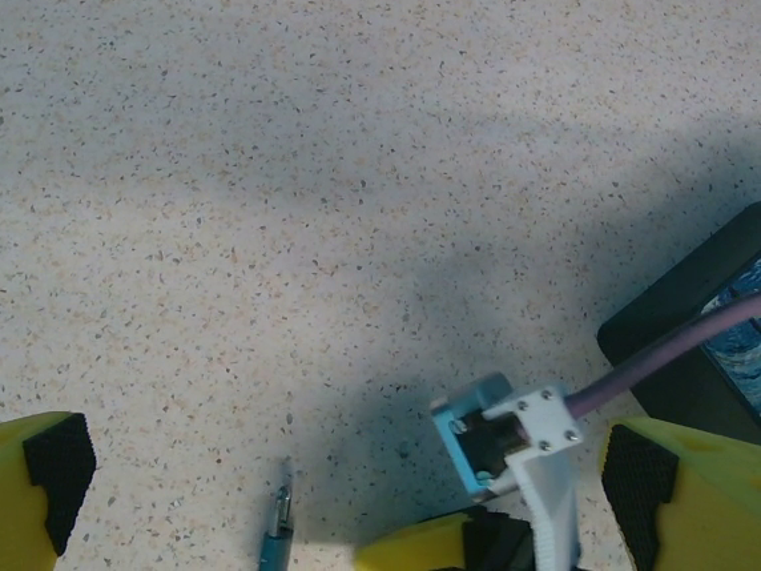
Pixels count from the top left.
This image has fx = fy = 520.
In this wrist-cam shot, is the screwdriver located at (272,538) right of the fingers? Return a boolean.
false
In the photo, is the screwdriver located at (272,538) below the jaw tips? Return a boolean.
true
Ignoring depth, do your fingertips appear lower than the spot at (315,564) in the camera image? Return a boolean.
false
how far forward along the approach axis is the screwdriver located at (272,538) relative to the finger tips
9.6 cm
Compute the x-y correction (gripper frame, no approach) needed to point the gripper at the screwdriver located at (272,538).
left by 3.5 cm / down by 17.2 cm
